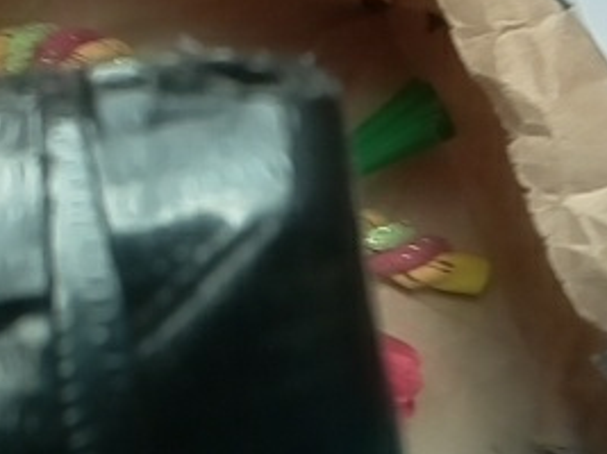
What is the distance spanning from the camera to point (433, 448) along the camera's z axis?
226mm

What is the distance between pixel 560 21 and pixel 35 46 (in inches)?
5.47

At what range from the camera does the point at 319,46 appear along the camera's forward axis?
24.0cm

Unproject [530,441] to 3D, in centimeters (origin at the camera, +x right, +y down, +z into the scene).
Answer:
(6.8, 6.4, 23.2)

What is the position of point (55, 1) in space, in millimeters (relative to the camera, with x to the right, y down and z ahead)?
(-71, -67, 215)

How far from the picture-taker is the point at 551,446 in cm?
21.1

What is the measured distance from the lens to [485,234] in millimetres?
240

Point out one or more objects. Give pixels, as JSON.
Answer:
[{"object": "black box", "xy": [96, 407]}, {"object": "red scrap", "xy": [394, 373]}]

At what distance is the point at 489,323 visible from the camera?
0.236 m

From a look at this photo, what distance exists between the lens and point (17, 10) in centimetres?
21.1

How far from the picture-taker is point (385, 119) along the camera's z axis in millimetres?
192

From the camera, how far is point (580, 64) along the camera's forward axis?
0.137 m
